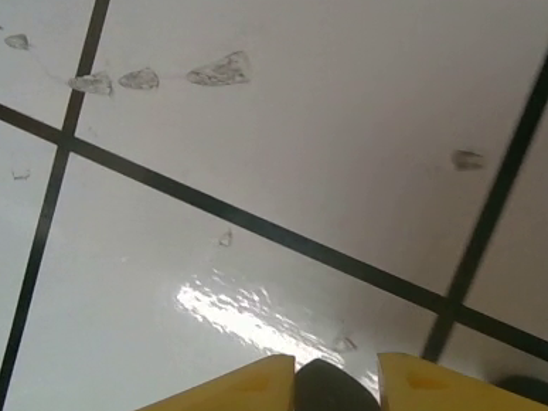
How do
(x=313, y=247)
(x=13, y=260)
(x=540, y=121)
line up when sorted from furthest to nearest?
(x=13, y=260) → (x=313, y=247) → (x=540, y=121)

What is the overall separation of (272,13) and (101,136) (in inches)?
2.04

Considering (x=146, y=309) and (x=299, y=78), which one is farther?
(x=146, y=309)

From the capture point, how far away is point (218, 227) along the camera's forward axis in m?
0.13

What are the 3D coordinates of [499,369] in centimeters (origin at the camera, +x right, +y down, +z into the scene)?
(4.6, 3.4, 11.3)

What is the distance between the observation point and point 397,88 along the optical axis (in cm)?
11.2

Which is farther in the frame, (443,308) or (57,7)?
(57,7)

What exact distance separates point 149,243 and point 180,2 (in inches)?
2.23

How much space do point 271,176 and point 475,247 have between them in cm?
4.6

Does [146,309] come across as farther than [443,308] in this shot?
Yes

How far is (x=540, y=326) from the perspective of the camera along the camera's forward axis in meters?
0.11

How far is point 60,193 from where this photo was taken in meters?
0.14

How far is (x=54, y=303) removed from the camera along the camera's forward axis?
0.15m

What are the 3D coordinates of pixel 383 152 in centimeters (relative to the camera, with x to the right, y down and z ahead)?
(2.3, -1.1, 11.5)

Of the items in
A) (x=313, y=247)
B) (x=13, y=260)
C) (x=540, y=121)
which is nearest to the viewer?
(x=540, y=121)

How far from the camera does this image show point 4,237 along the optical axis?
15.4cm

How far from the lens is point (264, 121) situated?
123mm

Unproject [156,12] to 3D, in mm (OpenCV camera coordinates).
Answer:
(-27, -44, 129)

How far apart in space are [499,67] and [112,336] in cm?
11.1

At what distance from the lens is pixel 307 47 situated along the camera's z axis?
0.385 ft

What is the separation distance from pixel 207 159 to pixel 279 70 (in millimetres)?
26

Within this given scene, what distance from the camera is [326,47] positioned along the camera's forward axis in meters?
0.12
